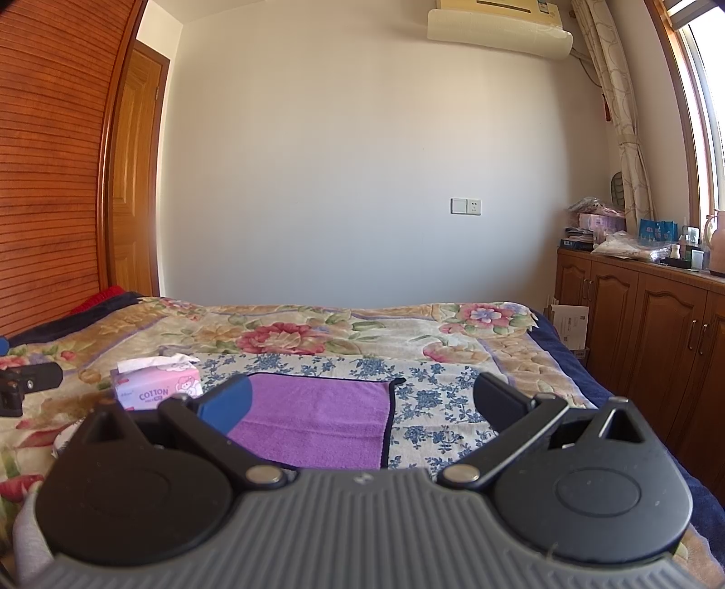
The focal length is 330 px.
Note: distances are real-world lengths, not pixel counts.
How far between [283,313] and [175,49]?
221.8 centimetres

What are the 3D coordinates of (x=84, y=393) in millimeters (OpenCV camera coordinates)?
(-571, 196, 484)

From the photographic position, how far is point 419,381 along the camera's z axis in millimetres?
625

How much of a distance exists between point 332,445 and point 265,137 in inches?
72.33

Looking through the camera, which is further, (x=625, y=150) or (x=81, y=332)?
(x=625, y=150)

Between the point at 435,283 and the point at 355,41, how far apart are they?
154.3 cm

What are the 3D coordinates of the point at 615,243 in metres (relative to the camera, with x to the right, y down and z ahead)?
(1.137, -0.242, 1.196)

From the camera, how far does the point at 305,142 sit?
5.730 feet

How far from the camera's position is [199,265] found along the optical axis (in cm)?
195.2

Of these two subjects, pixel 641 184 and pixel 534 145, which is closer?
pixel 641 184

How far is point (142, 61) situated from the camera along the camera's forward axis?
4.564 feet

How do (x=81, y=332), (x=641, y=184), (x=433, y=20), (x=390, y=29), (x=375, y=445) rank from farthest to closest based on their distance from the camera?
(x=390, y=29) → (x=433, y=20) → (x=641, y=184) → (x=81, y=332) → (x=375, y=445)

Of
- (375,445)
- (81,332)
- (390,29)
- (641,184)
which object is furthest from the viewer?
(390,29)

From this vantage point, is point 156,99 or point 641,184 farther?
point 156,99

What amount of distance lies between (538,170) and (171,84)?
2.472 meters

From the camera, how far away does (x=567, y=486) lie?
0.150 ft

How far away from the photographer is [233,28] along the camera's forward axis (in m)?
1.601

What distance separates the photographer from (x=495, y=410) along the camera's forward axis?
10.6 centimetres

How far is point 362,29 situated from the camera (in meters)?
1.559

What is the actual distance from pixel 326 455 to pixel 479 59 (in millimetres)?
2119

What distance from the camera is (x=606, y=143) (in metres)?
1.556

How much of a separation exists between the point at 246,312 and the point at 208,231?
1.062m

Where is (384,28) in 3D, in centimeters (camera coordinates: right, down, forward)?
(12.0, -162.1, 154.6)
